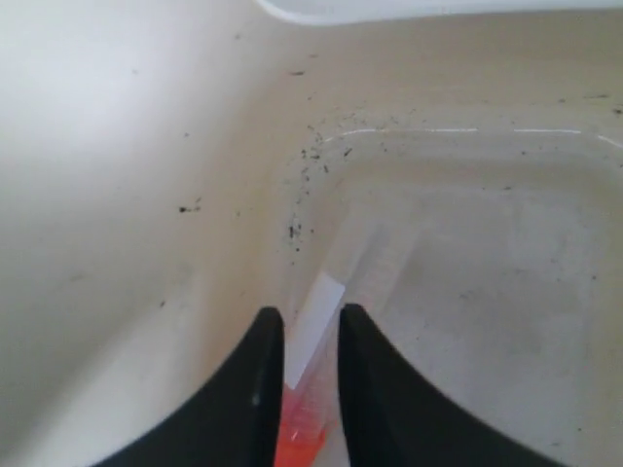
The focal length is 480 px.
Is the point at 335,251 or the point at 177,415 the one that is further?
the point at 335,251

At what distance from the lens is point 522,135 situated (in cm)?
17.6

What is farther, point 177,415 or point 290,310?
point 290,310

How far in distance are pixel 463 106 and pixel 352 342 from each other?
115 millimetres

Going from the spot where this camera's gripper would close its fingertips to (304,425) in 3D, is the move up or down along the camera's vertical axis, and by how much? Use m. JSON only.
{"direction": "down", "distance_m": 0.059}

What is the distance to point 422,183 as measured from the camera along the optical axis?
18.9cm

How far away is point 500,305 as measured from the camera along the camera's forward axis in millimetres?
181

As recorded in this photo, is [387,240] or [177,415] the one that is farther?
[387,240]

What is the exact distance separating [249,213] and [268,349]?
10.6cm

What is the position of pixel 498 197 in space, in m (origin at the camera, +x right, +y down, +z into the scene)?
(0.070, -0.006, 0.180)

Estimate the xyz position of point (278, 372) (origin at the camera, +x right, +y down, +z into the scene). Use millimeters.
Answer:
(-6, 32, 96)

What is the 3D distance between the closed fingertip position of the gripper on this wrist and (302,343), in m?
0.089

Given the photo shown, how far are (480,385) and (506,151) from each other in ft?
0.292

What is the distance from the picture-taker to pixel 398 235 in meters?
0.192

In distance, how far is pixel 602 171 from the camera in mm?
168

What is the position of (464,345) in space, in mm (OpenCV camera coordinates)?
(59, 51, 185)

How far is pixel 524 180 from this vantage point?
0.177 m

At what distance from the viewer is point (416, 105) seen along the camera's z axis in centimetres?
18.3

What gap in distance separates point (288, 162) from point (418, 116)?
0.056m

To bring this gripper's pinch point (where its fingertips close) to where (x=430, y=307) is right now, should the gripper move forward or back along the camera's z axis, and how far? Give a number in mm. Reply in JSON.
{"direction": "forward", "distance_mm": 69}

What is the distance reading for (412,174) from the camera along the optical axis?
0.624ft

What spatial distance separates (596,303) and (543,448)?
0.185 feet

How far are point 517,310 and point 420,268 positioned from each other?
0.124 ft

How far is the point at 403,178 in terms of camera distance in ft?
0.628

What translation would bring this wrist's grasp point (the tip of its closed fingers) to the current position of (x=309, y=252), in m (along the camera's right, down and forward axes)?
(0.000, -0.015, 0.084)
